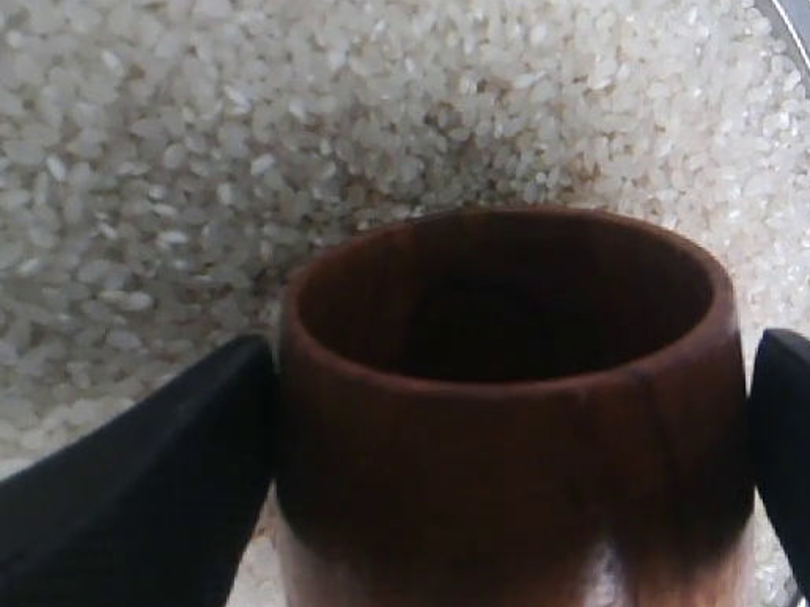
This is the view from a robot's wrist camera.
Is the fingertip distance to the rice at (x=316, y=62) shorter than 12cm? Answer yes or no.

Yes.

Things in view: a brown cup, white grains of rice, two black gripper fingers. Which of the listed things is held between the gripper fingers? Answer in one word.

Cup

What about the cup at (x=511, y=441), within 2cm of the jaw tips? Answer yes or no.

No.

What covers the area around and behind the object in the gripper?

The area is covered with a layer of loose white rice grains.

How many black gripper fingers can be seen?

There are two black gripper fingers in view.

